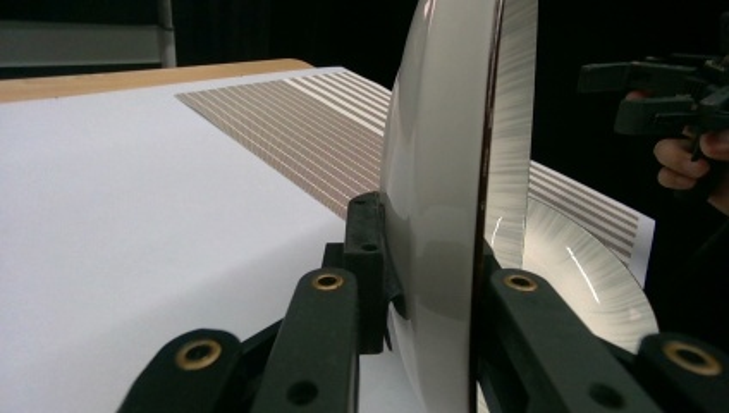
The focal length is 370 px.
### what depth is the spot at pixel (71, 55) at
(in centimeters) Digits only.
135.6

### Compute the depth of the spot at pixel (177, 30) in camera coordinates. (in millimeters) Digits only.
1533

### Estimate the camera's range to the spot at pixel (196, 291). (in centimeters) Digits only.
21.3

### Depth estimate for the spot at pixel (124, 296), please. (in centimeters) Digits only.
19.9

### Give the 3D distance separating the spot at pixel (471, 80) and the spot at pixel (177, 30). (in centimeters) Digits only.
181.2

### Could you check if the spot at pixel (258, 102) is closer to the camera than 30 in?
Yes.

